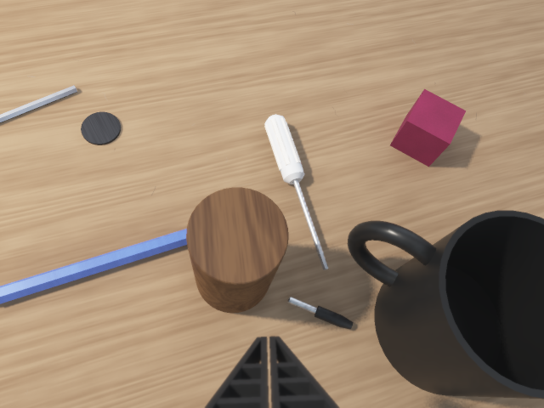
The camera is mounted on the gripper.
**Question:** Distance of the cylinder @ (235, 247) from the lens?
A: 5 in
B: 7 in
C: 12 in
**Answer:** B

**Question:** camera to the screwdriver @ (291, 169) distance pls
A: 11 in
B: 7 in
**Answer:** A

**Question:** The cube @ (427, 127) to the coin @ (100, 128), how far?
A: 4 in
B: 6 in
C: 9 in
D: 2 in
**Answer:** C

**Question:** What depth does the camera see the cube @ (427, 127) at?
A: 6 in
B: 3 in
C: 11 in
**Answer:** C

